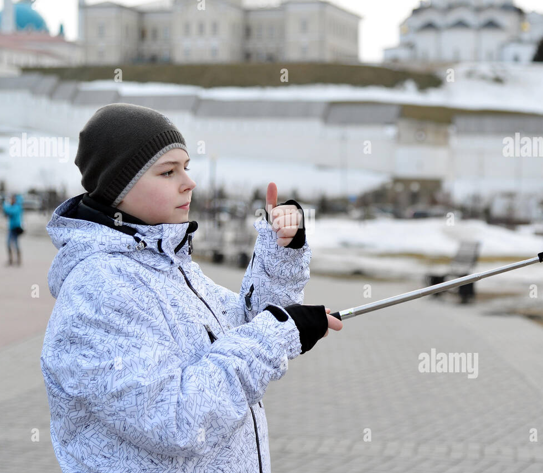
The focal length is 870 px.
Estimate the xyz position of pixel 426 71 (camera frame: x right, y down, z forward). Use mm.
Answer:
(12648, -13459, 70706)

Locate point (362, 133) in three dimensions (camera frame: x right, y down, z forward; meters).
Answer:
(6.06, -6.86, 57.49)

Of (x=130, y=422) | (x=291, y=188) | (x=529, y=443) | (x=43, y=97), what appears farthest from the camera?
(x=43, y=97)

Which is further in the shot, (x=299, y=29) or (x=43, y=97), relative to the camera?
(x=299, y=29)

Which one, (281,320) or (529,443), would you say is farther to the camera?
(529,443)

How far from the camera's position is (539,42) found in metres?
74.0

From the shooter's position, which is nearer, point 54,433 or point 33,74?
point 54,433

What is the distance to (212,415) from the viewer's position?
1679 mm

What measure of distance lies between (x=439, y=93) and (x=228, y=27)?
71.2 ft

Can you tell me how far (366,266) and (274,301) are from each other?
18.5 m

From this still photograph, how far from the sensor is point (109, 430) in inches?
70.4

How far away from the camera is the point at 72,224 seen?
1.86 metres

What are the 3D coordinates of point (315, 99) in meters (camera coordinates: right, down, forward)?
(3.25, -10.18, 64.38)

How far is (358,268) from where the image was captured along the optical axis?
20.0 m

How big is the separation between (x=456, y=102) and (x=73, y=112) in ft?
94.4

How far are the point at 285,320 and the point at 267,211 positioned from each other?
1.38 feet

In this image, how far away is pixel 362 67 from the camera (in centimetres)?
6923

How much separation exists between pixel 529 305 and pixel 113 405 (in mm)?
12878

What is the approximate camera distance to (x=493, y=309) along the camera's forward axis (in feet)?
43.5

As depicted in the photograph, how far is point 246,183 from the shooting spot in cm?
5294

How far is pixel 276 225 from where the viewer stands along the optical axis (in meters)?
2.03

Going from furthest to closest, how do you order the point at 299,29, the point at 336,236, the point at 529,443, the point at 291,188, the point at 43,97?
the point at 299,29 → the point at 43,97 → the point at 291,188 → the point at 336,236 → the point at 529,443

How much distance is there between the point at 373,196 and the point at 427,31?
28185 mm
